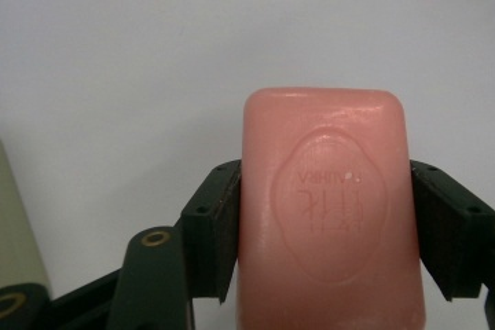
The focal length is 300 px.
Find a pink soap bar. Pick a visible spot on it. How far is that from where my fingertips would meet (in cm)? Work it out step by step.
Where the fingertips would meet: at (317, 184), depth: about 11.4 cm
Pink soap bar: at (330, 274), depth: about 7.7 cm
Forward = object depth - fingertip depth = 7.7 - 11.4 = -3.7 cm
Right of the fingertips: about 0.1 cm
Down from the fingertips: about 2.1 cm
Total distance = sqrt(forward^2 + right^2 + down^2) = sqrt((-3.7)^2 + 0.1^2 + 2.1^2) = 4.3 cm
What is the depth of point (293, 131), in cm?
8.5
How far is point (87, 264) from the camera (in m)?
0.138
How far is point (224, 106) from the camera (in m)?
0.174
